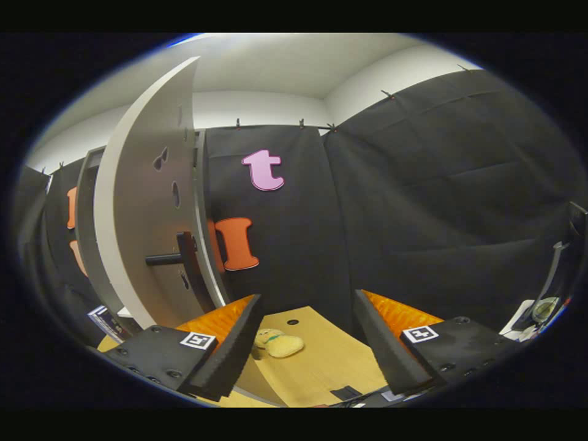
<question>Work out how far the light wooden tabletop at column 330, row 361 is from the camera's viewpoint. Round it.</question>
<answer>Approximately 19 inches.</answer>
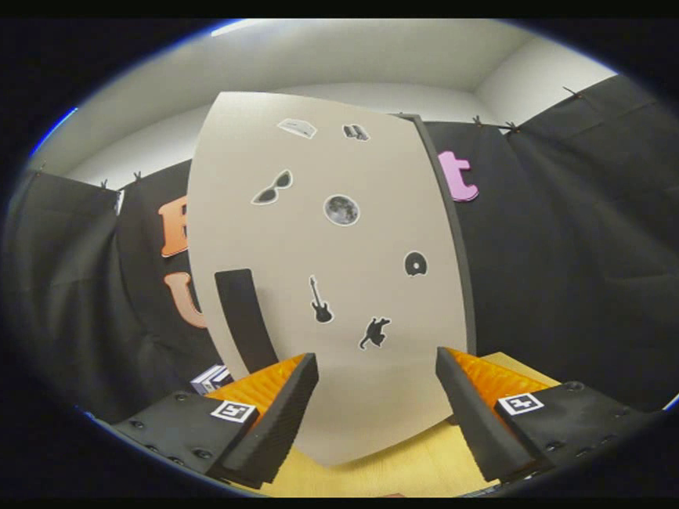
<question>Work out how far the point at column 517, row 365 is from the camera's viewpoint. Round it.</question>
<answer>Approximately 25 inches.</answer>
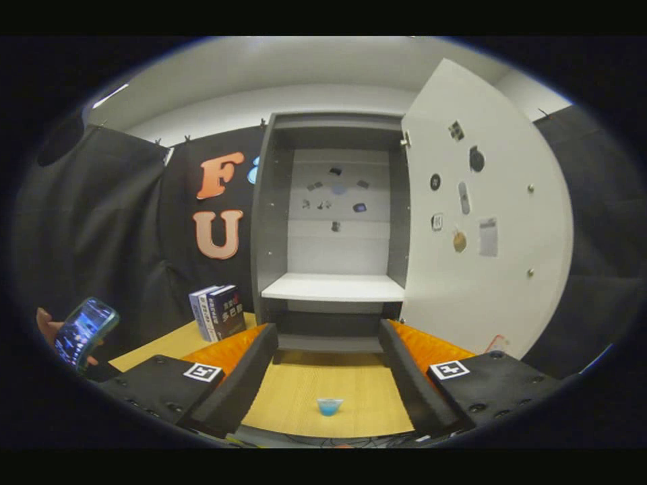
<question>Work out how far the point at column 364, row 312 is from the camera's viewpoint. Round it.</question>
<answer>Approximately 33 inches.</answer>
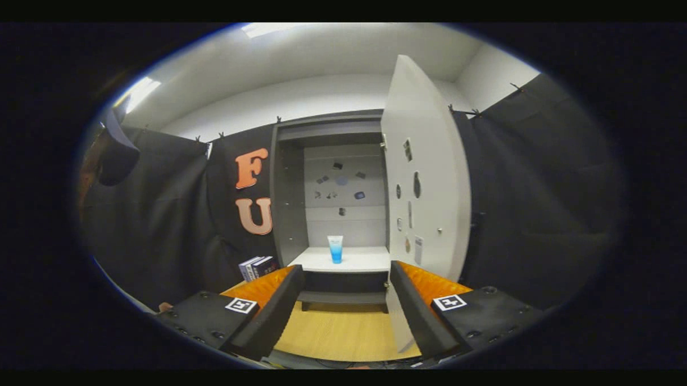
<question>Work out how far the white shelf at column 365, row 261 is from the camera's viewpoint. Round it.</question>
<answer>Approximately 27 inches.</answer>
